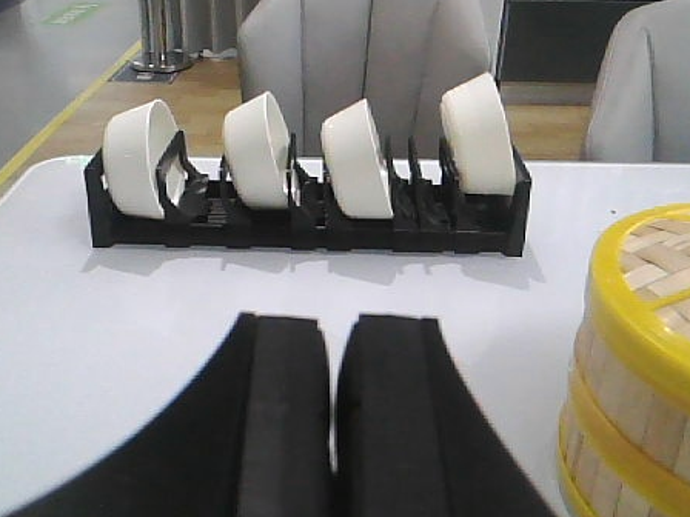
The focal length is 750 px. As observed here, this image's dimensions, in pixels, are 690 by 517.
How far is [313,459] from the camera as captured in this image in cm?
9.3

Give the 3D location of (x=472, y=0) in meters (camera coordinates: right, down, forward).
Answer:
(0.252, -0.510, 1.468)

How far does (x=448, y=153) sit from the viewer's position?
2.468ft

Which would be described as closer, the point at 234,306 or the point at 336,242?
the point at 234,306

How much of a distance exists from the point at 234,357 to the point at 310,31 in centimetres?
155.5

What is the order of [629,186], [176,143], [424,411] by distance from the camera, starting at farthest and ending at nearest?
[629,186] → [176,143] → [424,411]

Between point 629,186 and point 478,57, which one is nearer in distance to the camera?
point 629,186

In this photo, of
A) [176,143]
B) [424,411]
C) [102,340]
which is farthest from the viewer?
[176,143]

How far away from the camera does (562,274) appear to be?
2.280 feet

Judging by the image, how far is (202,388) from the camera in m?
0.10

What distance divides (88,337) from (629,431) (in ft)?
1.30

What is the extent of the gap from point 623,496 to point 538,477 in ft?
0.26

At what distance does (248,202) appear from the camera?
0.71m

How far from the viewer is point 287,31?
154.6 cm

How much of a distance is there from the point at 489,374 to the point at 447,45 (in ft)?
3.43

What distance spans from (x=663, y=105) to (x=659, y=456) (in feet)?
2.63

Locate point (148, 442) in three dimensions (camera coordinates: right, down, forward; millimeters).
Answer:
(-23, 21, 90)

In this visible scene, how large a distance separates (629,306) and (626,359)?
1.02 inches

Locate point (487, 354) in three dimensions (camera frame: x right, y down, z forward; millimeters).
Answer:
(109, 73, 587)

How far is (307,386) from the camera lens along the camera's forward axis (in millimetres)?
105

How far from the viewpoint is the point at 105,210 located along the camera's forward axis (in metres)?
0.70

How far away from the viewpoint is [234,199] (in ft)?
2.47

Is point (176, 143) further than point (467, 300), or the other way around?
point (176, 143)
